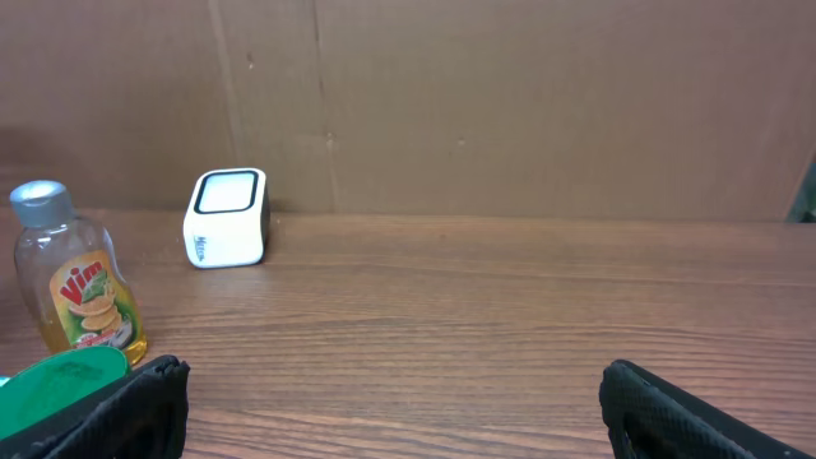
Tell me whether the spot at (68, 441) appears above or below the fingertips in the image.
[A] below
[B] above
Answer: A
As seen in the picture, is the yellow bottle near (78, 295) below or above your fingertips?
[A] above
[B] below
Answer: A
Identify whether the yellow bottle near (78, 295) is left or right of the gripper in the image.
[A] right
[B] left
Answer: B
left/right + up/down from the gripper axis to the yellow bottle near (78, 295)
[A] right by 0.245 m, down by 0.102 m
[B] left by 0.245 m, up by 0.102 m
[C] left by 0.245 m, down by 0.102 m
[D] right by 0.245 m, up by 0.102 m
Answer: C
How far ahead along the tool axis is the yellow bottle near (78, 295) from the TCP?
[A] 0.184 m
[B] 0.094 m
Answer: A
